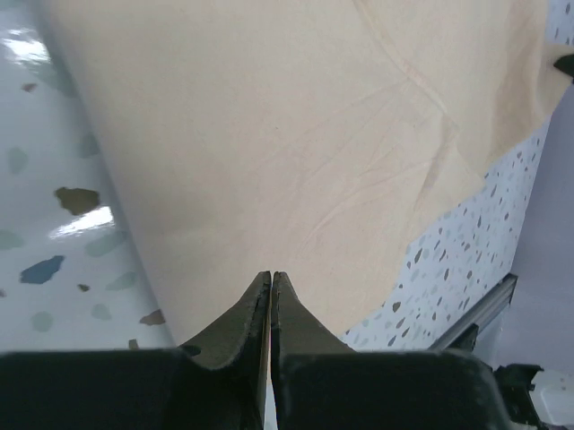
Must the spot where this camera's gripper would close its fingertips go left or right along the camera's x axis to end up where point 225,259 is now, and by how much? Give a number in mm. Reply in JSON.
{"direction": "left", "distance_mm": 36}

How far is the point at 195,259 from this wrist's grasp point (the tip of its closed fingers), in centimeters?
8.9

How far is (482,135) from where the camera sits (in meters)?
0.450

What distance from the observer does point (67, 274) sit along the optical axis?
176 millimetres

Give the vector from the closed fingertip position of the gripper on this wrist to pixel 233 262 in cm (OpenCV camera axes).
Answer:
(-3.2, 0.5, 8.8)

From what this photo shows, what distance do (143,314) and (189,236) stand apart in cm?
5.6

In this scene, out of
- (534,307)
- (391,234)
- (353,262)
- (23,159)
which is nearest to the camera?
(23,159)

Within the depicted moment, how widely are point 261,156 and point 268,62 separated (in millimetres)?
56

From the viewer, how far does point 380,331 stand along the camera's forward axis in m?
0.430

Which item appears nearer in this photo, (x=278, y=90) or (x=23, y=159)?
(x=23, y=159)

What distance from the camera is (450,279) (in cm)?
53.5

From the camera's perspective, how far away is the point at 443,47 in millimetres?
333

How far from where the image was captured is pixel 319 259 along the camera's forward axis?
0.289m

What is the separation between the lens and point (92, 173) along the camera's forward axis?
0.170m

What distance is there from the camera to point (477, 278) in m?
0.622

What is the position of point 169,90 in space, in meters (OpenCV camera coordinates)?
(-0.064, -0.065, 0.179)

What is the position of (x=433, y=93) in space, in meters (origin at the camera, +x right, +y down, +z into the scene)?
(0.138, -0.122, 0.341)

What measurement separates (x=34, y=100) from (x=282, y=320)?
0.466ft

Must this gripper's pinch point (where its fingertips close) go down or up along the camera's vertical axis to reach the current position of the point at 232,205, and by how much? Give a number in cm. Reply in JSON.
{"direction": "up", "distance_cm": 3.2}

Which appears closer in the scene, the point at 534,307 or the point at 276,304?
the point at 276,304

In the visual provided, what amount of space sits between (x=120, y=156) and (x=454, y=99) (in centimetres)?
34.0

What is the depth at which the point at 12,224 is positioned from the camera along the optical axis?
155mm

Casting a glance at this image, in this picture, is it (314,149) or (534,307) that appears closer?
(314,149)

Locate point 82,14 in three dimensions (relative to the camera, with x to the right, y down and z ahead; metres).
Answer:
(-0.090, -0.087, 0.147)

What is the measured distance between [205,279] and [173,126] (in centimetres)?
9.8

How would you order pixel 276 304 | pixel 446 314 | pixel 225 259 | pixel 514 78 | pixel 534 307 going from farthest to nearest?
pixel 534 307
pixel 446 314
pixel 514 78
pixel 225 259
pixel 276 304

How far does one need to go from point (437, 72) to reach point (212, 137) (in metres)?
0.250
